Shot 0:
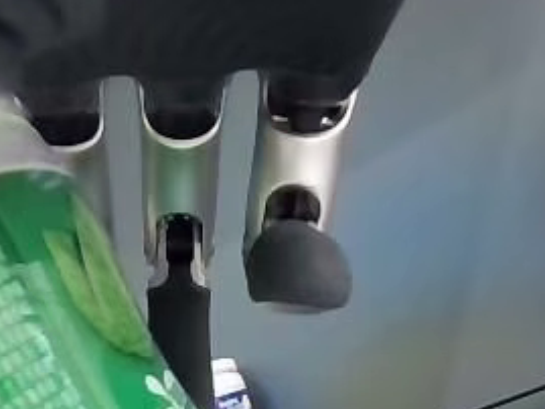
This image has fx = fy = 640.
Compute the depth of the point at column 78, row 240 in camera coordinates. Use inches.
4.0 in
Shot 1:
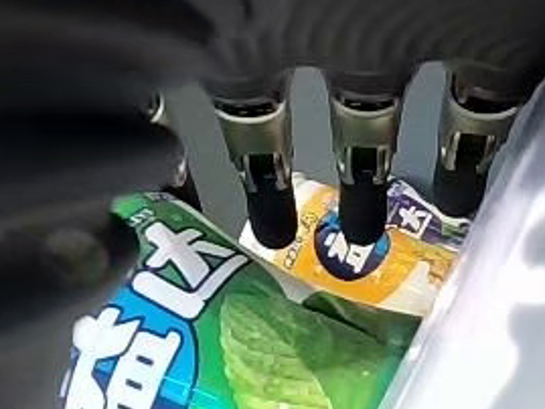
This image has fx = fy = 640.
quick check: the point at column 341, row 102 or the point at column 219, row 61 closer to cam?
the point at column 219, row 61
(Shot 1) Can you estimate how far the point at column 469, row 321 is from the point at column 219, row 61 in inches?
1.8 in
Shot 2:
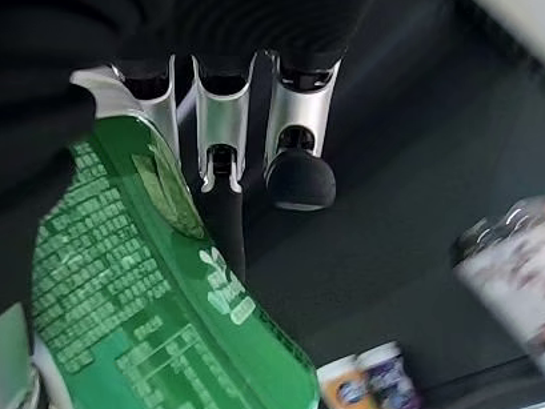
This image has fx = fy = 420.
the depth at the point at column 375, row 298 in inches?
26.6 in
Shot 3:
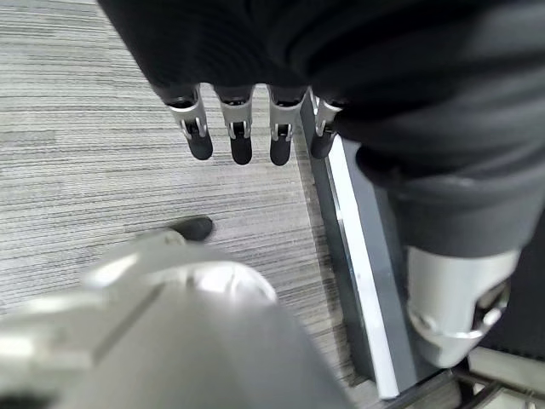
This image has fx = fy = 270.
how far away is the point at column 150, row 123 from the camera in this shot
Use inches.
24.3 in
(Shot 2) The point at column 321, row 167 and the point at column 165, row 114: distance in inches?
2.2 in
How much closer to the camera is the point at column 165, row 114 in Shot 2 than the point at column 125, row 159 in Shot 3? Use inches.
17.4 in
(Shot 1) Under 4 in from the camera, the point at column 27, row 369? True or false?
true
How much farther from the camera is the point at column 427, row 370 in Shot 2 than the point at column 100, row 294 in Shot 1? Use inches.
21.4 in
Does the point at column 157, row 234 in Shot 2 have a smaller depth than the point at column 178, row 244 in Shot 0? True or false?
true
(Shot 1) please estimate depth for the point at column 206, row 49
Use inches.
2.8 in
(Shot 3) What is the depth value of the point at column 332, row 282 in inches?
29.3 in
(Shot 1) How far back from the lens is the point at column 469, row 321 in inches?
3.4 in
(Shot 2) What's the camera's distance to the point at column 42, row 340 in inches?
3.3 in
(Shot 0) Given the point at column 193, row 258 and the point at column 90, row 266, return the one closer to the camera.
the point at column 90, row 266
